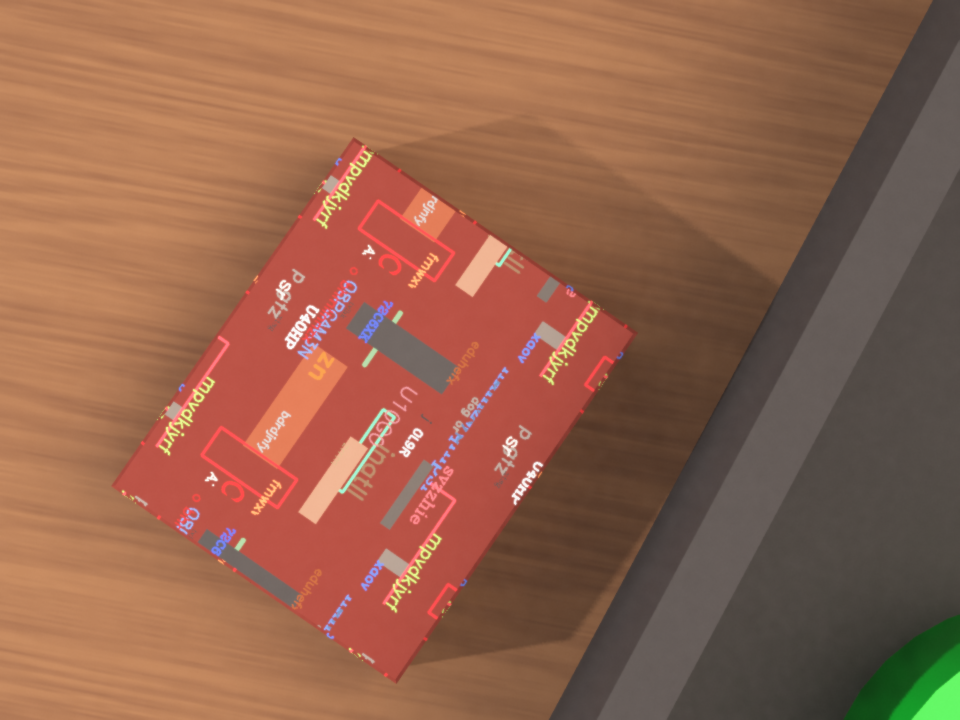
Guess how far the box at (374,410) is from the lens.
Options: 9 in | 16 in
16 in
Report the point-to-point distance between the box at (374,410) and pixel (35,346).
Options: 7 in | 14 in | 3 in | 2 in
3 in
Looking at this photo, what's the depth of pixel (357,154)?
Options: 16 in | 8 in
16 in
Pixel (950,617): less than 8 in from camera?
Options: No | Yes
No
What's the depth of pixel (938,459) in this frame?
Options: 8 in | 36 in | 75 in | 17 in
17 in
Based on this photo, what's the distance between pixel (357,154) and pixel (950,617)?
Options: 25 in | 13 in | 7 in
7 in
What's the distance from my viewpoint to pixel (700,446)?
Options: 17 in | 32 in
17 in
